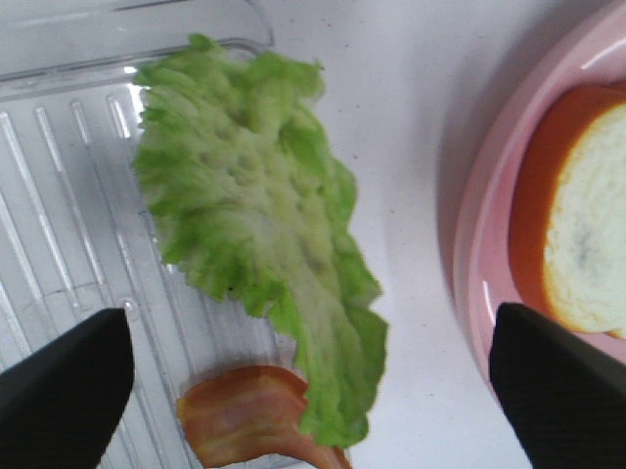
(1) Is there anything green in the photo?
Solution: Yes, there is.
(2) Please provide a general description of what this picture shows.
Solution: The picture shows a ruffled green leaf and a reddish-brown strip resembling bacon by a clear ridged tray, with a slice of bread in a pink dish to the right and two dark gripper tips at the lower edges.
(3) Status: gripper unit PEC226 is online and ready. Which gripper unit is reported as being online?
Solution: The unit reported as online is PEC226.
(4) Which has the lower depth value, the lettuce near (259,253) or the bacon near (249,425)? Format: JSON
Solution: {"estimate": "lettuce"}
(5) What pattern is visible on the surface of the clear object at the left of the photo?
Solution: It has a pattern of parallel raised ridges.
(6) Distance of the pink plate near (480,283) from camera < 400 mm? Format: JSON
Solution: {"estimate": true}
(7) the depth at the spot at pixel (82,230)? Use mm. Format: JSON
Solution: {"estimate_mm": 169}
